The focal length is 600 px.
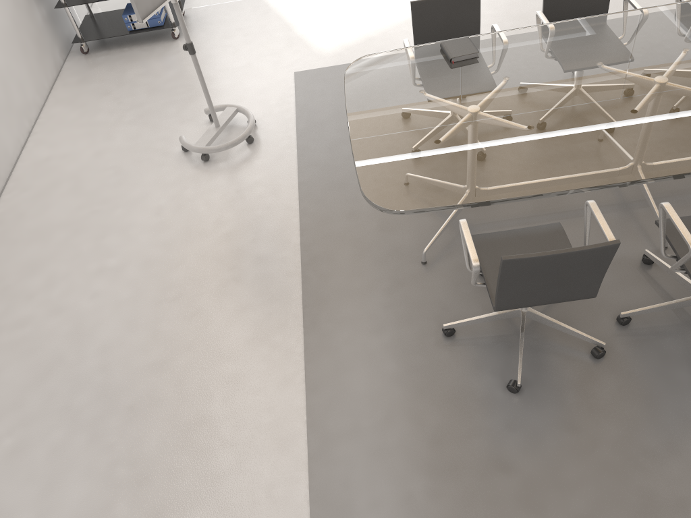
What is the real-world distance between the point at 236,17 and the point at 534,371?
4.40 m

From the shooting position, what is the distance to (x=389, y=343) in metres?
2.91

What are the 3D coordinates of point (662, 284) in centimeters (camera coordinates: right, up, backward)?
(156, -12, -294)

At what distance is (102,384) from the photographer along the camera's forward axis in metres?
2.98

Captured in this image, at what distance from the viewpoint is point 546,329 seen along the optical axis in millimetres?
2853

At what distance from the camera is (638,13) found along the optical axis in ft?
10.8

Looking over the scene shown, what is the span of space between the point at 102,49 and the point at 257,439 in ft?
14.2

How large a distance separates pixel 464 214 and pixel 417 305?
707 mm

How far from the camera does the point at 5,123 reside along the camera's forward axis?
4357 mm

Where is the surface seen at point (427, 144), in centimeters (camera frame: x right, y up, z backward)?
(38, 53, -276)

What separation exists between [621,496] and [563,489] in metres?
0.21

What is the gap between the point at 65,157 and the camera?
4.38 meters

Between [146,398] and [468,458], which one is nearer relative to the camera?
[468,458]

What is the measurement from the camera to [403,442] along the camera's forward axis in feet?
8.42

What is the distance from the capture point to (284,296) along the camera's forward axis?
3211 mm

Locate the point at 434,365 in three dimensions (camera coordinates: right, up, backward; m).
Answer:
(0.42, -0.50, -2.80)

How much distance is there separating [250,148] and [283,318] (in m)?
1.54

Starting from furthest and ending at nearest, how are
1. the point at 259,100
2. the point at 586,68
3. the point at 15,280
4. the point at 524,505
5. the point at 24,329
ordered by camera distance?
the point at 259,100
the point at 15,280
the point at 24,329
the point at 586,68
the point at 524,505

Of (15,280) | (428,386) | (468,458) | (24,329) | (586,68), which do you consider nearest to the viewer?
(468,458)

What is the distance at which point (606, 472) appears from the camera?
7.78ft

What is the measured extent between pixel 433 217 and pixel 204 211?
143 centimetres

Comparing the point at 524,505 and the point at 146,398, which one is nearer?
the point at 524,505

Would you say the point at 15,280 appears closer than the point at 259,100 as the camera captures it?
Yes
